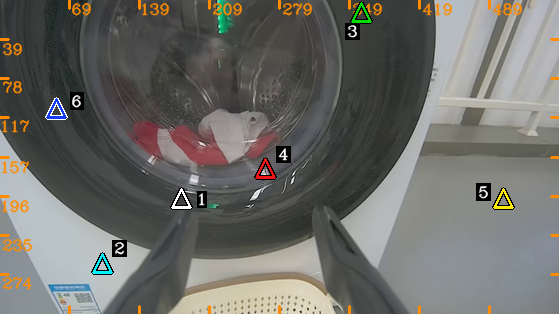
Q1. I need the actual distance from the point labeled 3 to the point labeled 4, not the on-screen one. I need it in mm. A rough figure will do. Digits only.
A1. 228

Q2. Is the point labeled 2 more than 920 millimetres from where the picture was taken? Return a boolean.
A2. False

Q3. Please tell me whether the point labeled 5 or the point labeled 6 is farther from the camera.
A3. point labeled 5

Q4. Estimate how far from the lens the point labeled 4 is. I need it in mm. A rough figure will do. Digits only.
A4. 418

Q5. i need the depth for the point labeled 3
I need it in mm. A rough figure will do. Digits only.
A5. 296

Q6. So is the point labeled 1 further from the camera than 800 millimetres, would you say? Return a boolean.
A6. False

